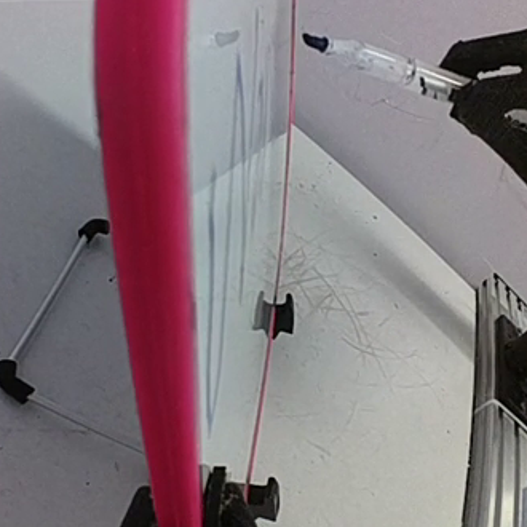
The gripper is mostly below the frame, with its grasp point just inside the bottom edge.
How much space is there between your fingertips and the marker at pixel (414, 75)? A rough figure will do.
125 millimeters.
